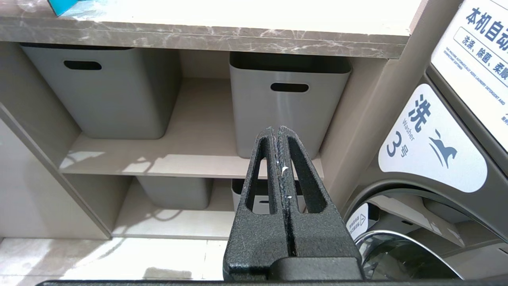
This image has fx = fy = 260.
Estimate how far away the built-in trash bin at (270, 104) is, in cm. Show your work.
True span: about 23.0 cm
Opposite edges: (233, 104), (336, 105)
Span in pixels = sqrt((336 - 233)^2 + (105 - 104)^2) = 103 px
Distance = focal length * true span / span in pixels = 260 * 23.0 / 103 = 58.1 cm
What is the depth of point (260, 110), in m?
0.59
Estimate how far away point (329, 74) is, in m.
0.51
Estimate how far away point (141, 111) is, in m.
0.68
